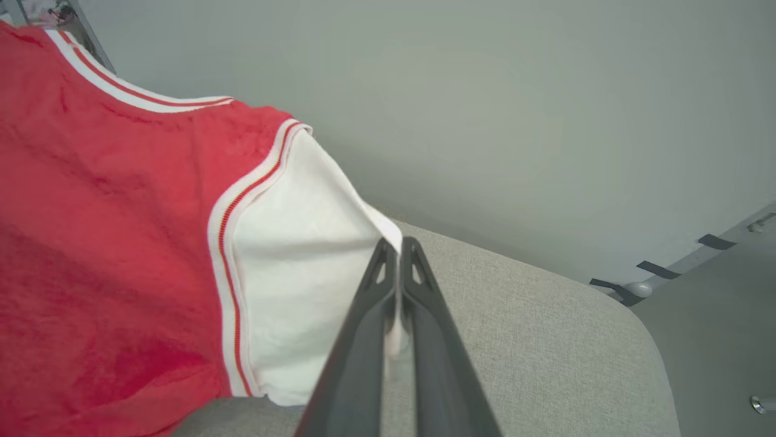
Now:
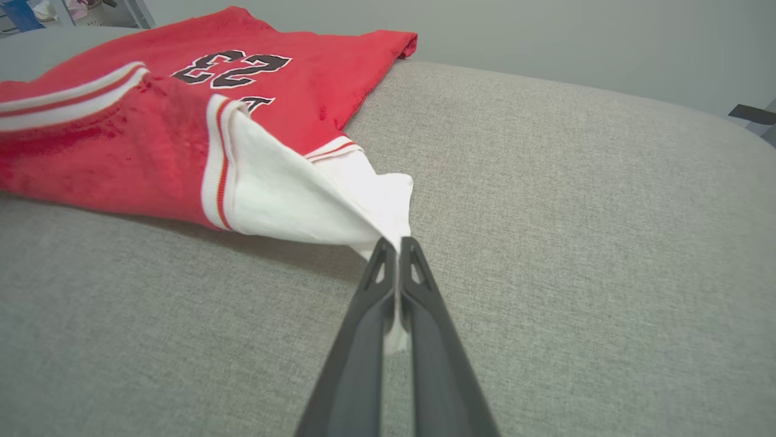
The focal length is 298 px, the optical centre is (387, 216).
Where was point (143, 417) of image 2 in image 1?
out of view
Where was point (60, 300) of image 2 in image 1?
out of view
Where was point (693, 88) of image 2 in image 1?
[604, 246]
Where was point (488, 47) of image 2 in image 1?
[431, 179]
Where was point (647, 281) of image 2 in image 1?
out of view
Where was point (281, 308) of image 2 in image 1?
out of view
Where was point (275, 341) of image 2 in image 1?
out of view
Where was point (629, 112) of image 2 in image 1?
[521, 315]
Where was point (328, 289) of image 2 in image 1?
out of view
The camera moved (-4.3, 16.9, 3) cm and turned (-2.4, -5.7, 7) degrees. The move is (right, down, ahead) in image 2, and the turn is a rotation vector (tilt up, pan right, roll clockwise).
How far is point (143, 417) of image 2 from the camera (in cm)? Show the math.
Match in image 1: out of view, so can't triangulate
Estimated depth ≈ 12.6 cm
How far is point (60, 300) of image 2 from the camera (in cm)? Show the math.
Match in image 1: out of view, so can't triangulate
Estimated depth ≈ 15.5 cm
